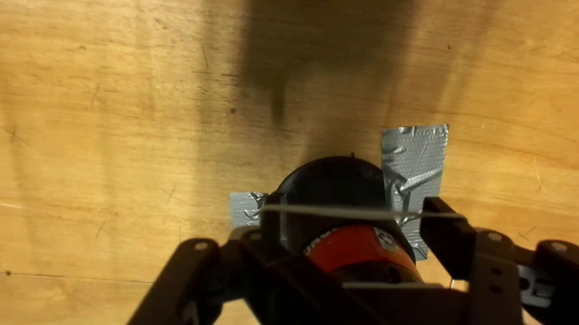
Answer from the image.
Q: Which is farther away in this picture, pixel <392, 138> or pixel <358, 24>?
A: pixel <392, 138>
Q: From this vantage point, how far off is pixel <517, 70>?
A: 223 mm
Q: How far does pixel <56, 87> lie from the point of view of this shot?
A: 217 mm
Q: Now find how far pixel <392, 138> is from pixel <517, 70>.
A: 92 mm
